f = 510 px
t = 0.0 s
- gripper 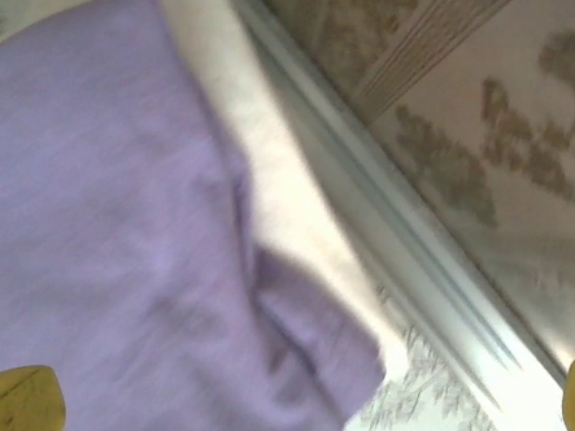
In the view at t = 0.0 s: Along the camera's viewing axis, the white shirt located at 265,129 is 22 cm out.
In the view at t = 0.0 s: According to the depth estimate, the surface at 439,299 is 25 cm from the camera.
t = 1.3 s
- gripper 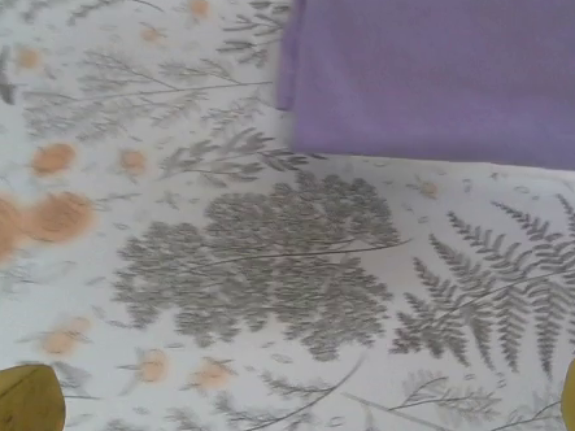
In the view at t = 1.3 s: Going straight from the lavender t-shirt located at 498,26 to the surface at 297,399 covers 24 cm.
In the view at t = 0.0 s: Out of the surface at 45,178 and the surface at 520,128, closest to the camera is the surface at 520,128.
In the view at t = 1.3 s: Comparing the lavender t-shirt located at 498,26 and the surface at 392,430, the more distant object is the lavender t-shirt located at 498,26.
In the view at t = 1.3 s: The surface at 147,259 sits 27 cm from the camera.
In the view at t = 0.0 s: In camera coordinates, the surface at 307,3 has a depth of 22 cm.
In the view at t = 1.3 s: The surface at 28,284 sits 26 cm from the camera.
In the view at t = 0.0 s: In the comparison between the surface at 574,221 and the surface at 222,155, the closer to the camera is the surface at 574,221.
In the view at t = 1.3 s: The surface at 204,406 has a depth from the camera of 24 cm.
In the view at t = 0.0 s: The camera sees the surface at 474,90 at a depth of 15 cm.
